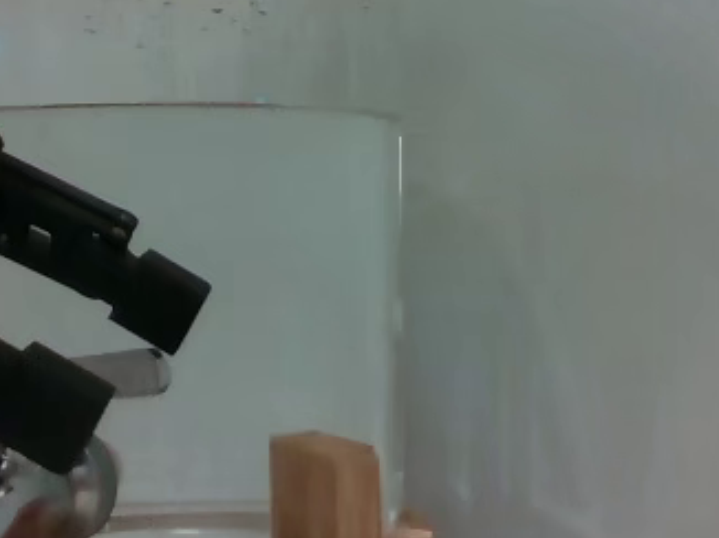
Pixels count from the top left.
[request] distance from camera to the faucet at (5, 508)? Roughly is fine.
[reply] 32 centimetres, roughly.
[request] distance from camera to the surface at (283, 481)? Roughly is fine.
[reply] 35 centimetres, roughly.
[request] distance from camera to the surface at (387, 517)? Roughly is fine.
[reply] 40 centimetres, roughly.
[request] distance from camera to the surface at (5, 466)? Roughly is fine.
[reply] 33 centimetres, roughly.
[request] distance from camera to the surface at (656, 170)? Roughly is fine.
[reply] 46 centimetres, roughly.
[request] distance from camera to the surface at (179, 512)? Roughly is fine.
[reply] 36 centimetres, roughly.
